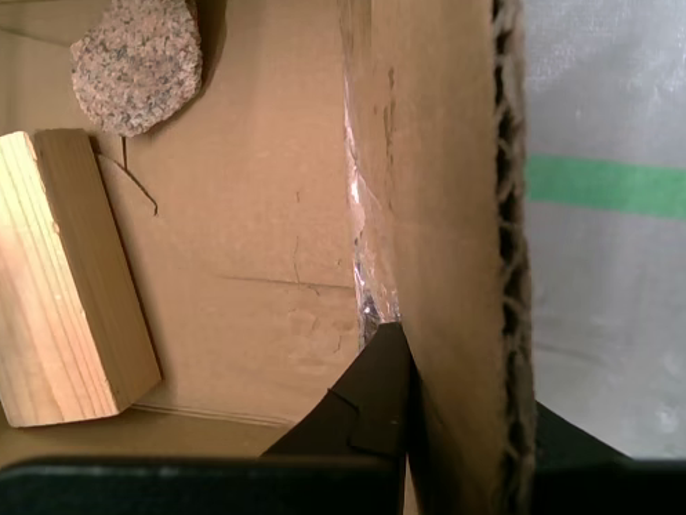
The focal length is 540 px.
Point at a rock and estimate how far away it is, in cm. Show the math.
Position in the image: (137, 50)
Edge pixels: (72, 66), (201, 44)
Size in pixels = sqrt((201 - 72)^2 + (66 - 44)^2) = 131 px
Actual size: about 5.4 cm
Depth = focal length * actual size / size in pixels = 540 * 5.4 / 131 = 22.3 cm
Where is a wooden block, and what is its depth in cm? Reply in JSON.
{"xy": [39, 275], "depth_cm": 21.5}
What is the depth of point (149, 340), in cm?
25.1
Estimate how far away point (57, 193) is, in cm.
21.3
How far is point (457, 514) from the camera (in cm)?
6.8
